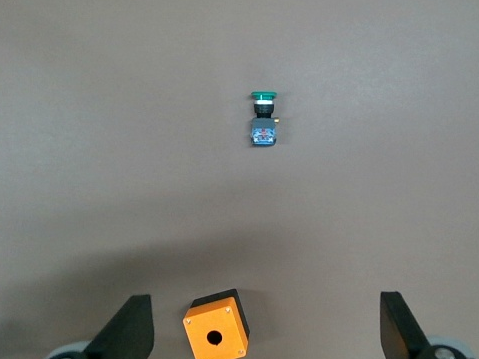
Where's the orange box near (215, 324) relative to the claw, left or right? Left
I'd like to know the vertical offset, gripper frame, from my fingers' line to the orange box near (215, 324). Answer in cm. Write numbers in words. Twenty-two centimetres down
